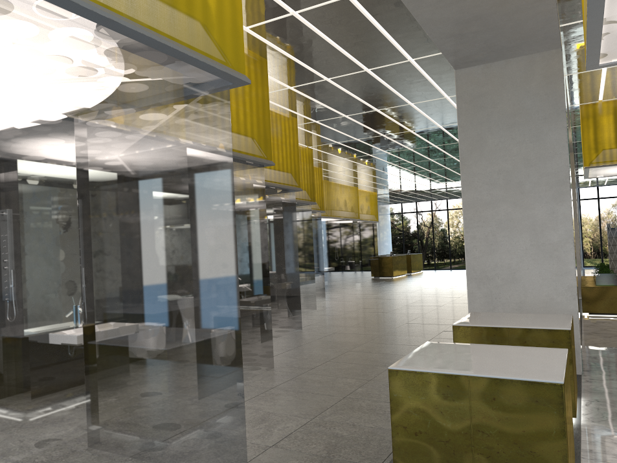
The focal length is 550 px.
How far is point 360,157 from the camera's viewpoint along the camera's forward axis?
78.4 ft

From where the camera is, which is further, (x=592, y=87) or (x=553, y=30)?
(x=592, y=87)

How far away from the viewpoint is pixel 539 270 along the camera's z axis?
10.4 m

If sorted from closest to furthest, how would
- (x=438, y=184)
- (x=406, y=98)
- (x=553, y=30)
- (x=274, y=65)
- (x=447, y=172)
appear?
1. (x=553, y=30)
2. (x=274, y=65)
3. (x=406, y=98)
4. (x=447, y=172)
5. (x=438, y=184)

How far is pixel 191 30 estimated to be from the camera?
4577mm

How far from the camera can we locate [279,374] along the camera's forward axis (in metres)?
10.0

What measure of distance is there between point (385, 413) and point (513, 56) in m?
6.55

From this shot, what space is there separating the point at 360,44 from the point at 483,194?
136 inches

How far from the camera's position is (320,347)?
1281 cm

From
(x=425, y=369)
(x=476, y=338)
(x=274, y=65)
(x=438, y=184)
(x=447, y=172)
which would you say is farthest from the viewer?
(x=438, y=184)

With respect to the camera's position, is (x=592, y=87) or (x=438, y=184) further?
(x=438, y=184)

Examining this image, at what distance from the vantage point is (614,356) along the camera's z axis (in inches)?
463

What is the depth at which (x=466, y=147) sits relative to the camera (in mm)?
10894

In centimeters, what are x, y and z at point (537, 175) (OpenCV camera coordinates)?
(374, -93, 1047)

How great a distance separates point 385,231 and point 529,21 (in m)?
41.4

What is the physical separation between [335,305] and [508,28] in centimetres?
1427

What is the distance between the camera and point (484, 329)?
777 centimetres

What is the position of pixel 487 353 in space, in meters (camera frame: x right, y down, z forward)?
(1.66, 1.18, 5.83)

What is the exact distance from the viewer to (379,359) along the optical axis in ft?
37.4

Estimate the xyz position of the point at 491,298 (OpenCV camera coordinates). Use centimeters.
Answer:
(311, 119, 1071)

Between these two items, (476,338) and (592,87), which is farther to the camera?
(592,87)

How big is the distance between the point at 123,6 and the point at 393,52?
8145 millimetres

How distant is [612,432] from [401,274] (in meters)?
35.9
